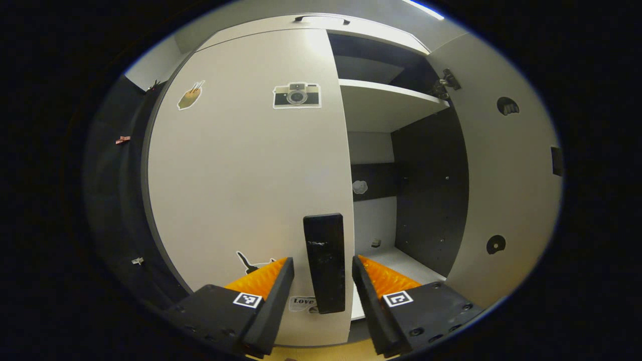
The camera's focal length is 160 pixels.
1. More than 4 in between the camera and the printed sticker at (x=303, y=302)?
yes
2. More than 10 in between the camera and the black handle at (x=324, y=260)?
no
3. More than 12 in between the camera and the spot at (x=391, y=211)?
yes
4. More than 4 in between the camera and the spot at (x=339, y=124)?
yes
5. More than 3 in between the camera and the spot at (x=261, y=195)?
yes
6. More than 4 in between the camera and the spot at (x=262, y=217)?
yes
